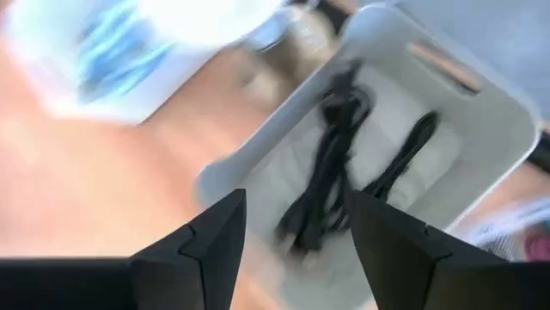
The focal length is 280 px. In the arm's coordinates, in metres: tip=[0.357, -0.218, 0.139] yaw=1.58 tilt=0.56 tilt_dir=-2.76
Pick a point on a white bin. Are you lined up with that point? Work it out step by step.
White bin: pixel (485, 138)
Where the gripper would land: (322, 200)
Offset right in the image ≈ 0.116 m
Offset up in the image ≈ 0.044 m
Image right, in the arm's axes = (cos(yaw), sin(yaw)) = (cos(1.58), sin(1.58)) = (-0.009, 1.000)
Image up, in the arm's axes = (-sin(yaw), cos(yaw)) = (-1.000, -0.009)
Move = offset right × image right + offset up × image up = 0.116 × (-0.009, 1.000) + 0.044 × (-1.000, -0.009) = (-0.045, 0.116) m
New position = tip + move = (0.357, -0.218) + (-0.045, 0.116) = (0.312, -0.102) m
Length of the move = √((-0.045)² + 0.116²) = 0.124 m
Lined up (within 0.02 m)? 0.124 ≥ 0.02, so no
